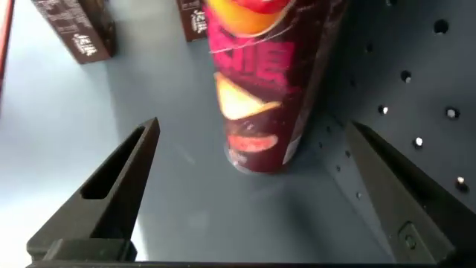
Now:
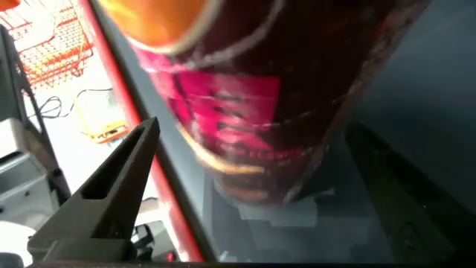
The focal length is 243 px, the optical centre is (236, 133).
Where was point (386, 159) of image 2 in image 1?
on the gripper
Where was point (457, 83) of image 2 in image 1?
[283, 250]
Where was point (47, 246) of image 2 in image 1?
on the gripper
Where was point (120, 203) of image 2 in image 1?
on the gripper
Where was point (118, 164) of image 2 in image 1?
on the gripper
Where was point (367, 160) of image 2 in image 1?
on the gripper
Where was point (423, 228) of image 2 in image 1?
on the gripper
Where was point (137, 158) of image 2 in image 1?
on the gripper
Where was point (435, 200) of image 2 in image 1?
on the gripper
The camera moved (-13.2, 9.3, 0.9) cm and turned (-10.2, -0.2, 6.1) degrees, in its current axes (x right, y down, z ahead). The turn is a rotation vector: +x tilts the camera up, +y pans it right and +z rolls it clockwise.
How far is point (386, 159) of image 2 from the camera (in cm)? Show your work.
Same point in image 1: it moves with the camera, so can't triangulate
Depth ≈ 9.1 cm
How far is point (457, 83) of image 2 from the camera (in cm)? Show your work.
Same point in image 1: (283, 250)
Lens distortion: small
Without the rotation = (283, 250) rotated by (10.2, 0.2, -6.1) degrees = (290, 195)
Shift in x = 290 − 457 = -167 px
Pixels from centre = 290 − 236 = 54 px
Depth = (focal length × move right − pixels from centre × move ahead) / shift = (243 × (-13.2) − 54 × 0.9) / (-167) = (-3207.6 − 48.6) / (-167) = -3256.2 / (-167) = 19.5 cm
